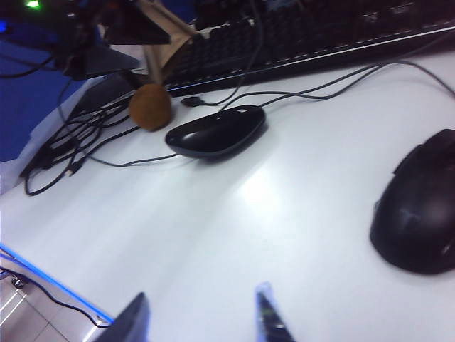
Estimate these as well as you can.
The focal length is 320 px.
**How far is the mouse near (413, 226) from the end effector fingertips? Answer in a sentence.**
The gap between the jaw tips and the mouse near (413, 226) is about 5.8 inches.

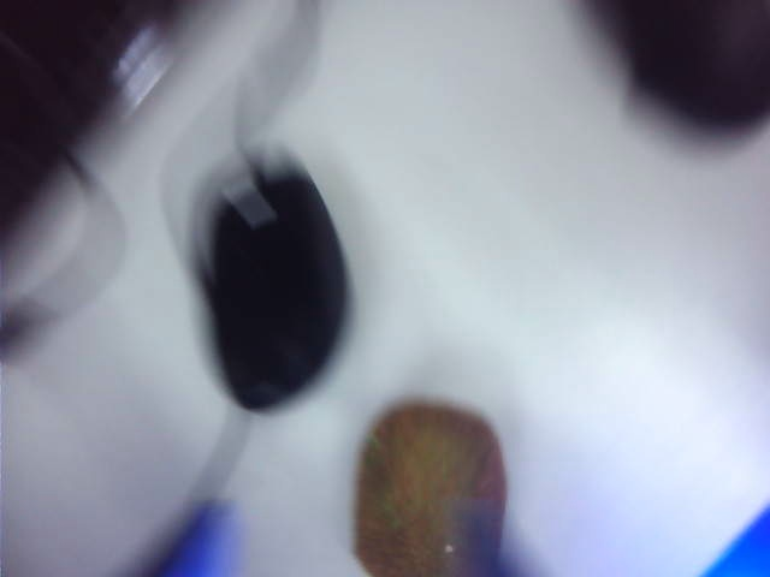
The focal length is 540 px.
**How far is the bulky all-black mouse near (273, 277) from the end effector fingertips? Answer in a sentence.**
The gap between the jaw tips and the bulky all-black mouse near (273, 277) is about 5.4 inches.

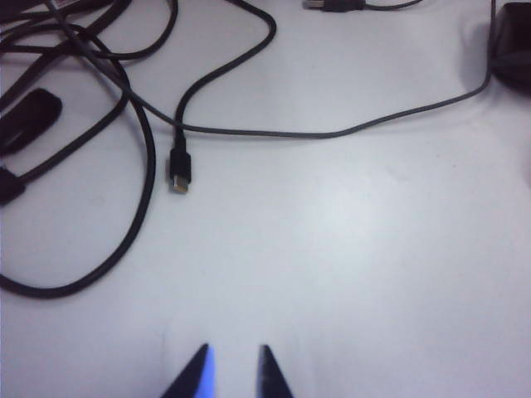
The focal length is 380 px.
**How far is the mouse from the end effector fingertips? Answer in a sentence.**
The gap between the jaw tips and the mouse is about 9.5 inches.

